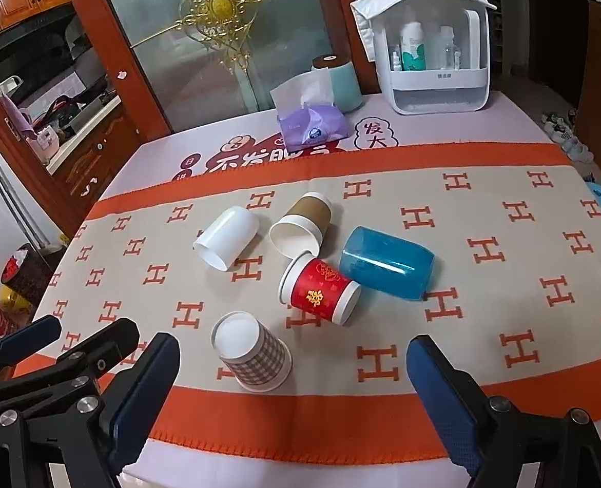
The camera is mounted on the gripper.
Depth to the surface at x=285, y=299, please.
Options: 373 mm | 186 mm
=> 373 mm
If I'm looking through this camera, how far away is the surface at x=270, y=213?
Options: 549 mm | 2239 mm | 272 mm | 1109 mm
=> 549 mm
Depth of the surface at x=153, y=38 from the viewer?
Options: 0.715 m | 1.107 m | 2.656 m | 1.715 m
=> 0.715 m
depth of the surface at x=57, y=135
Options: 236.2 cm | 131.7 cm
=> 131.7 cm
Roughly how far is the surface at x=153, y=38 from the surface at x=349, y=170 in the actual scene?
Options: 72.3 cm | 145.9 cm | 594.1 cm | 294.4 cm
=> 72.3 cm
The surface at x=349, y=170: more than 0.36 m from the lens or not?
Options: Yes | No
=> Yes
